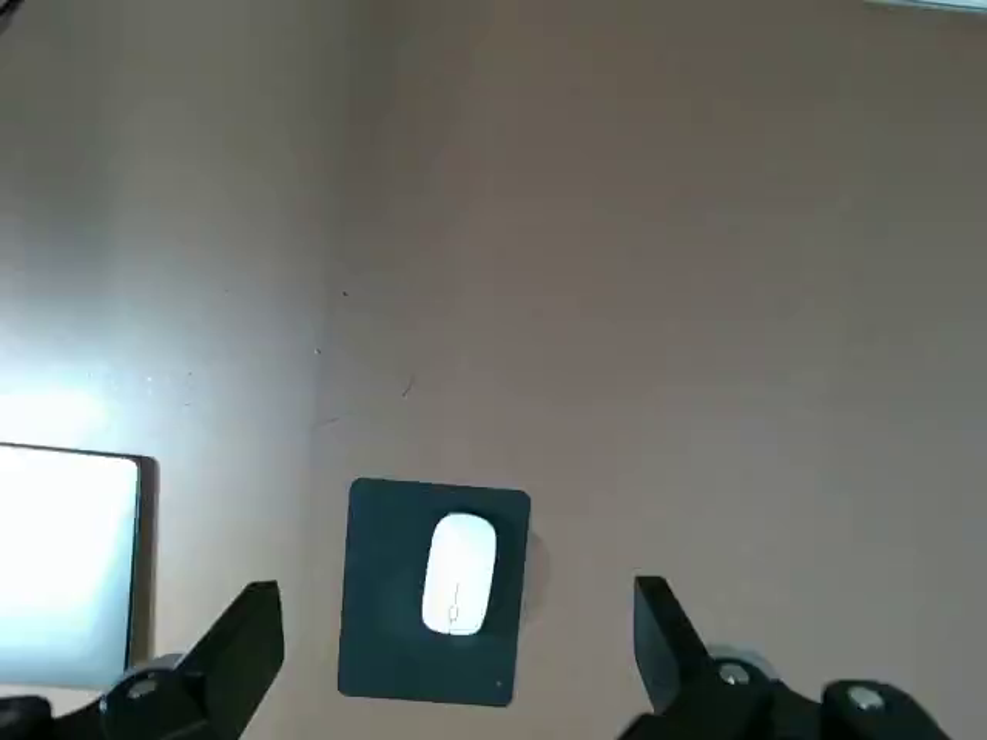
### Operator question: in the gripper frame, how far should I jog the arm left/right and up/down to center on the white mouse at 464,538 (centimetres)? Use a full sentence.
To line the gripper up with the white mouse at 464,538 in its own frame, it should move 2 centimetres left and 13 centimetres down.

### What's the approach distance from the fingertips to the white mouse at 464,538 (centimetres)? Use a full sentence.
Projected onto the approach axis, the distance from the fingertips to the white mouse at 464,538 comes to 35 centimetres.

